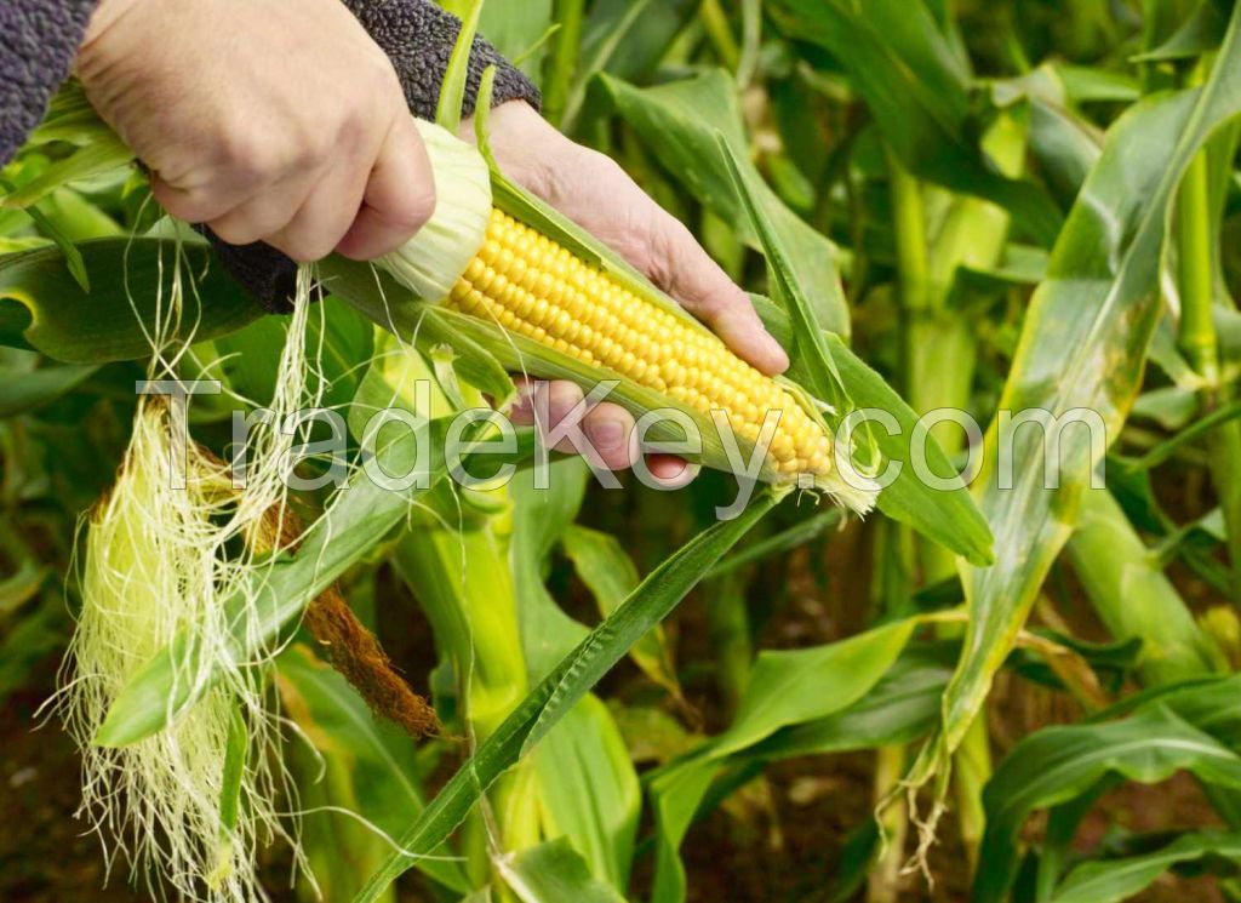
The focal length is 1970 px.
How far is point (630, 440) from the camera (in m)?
0.716
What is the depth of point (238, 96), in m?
0.562
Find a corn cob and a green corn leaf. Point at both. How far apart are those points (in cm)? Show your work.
Corn cob: pixel (599, 319), depth ≈ 66.9 cm
Green corn leaf: pixel (290, 582), depth ≈ 67.1 cm
Offset across the image ≈ 13.8 cm
Depth offset = 67.1 - 66.9 = 0.2 cm
Straight-line distance = √(offset across the image² + depth offset²) = √(13.8² + 0.2²) = 13.8 cm
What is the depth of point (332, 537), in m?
0.681
